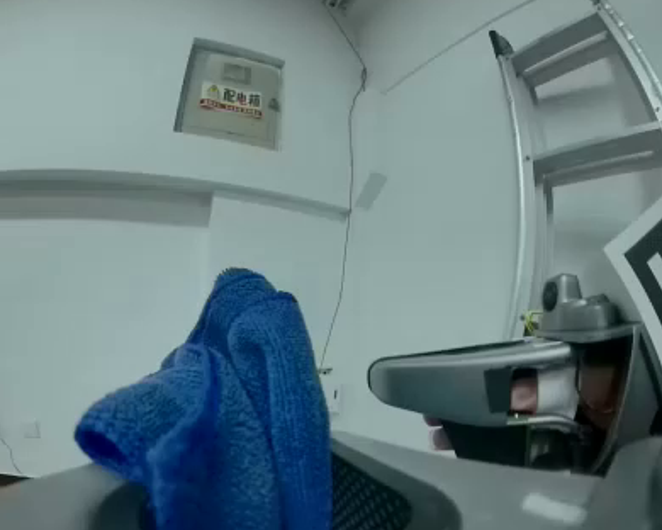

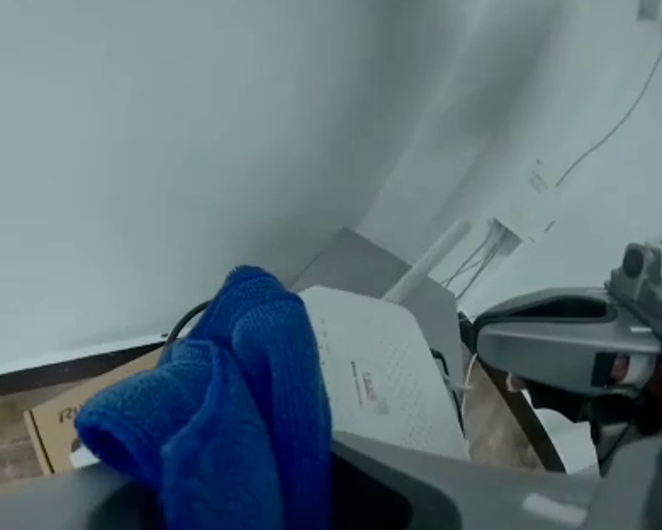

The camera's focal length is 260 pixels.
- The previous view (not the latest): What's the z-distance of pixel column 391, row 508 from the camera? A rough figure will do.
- approximately 6 centimeters
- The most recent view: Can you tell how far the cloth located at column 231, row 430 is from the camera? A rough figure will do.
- approximately 7 centimeters
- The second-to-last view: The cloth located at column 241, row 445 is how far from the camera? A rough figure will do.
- approximately 6 centimeters
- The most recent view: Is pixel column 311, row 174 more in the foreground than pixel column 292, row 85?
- no
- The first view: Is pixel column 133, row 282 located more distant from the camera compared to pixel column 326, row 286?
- no
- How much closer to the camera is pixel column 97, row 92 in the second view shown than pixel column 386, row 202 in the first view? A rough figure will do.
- 113 centimeters
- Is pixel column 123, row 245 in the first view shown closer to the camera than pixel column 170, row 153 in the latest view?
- no
